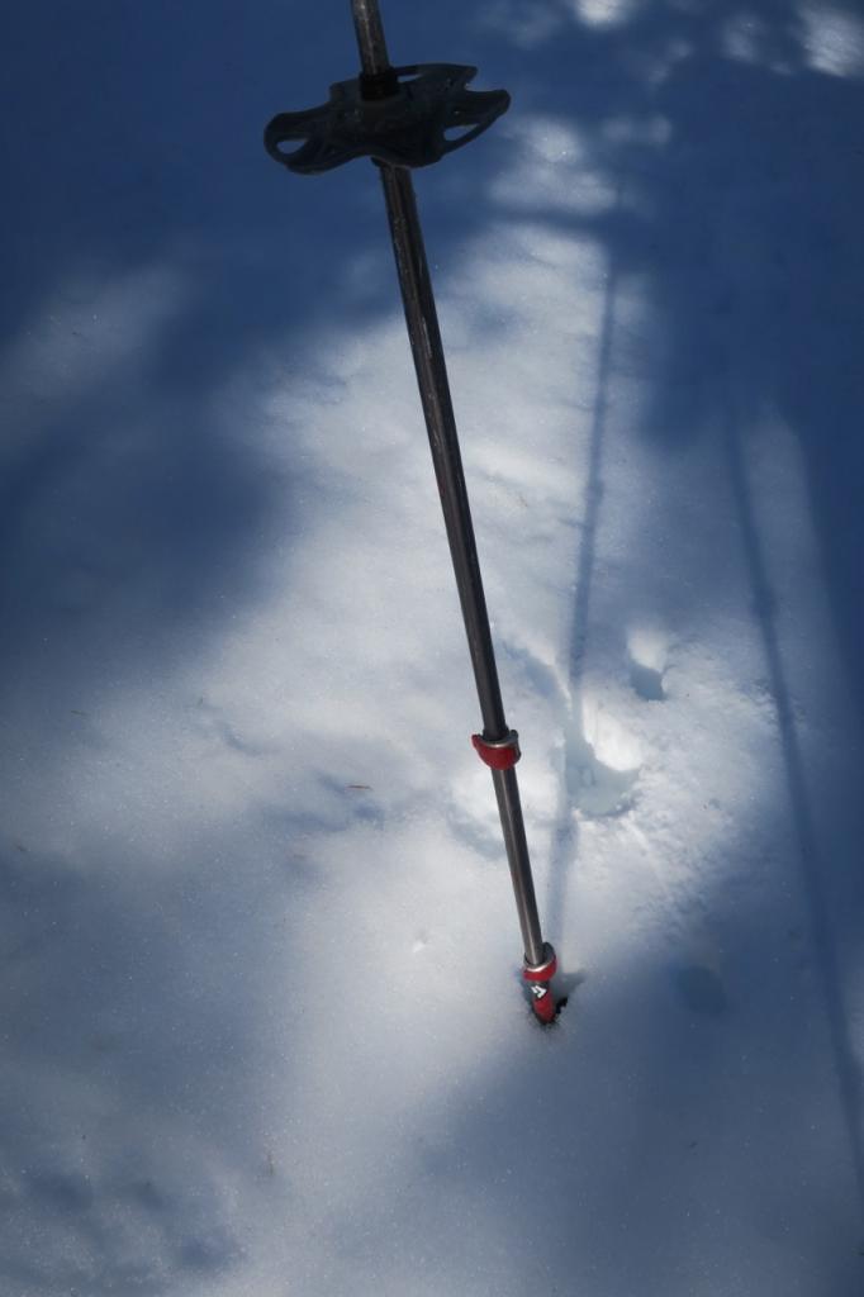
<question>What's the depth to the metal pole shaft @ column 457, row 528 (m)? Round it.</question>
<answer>1.0 meters</answer>
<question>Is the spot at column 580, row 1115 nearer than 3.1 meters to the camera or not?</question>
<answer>Yes</answer>
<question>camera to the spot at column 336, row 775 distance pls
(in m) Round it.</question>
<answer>1.4 meters</answer>
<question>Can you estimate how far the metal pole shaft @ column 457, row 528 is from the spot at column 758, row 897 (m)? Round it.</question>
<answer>0.5 meters</answer>
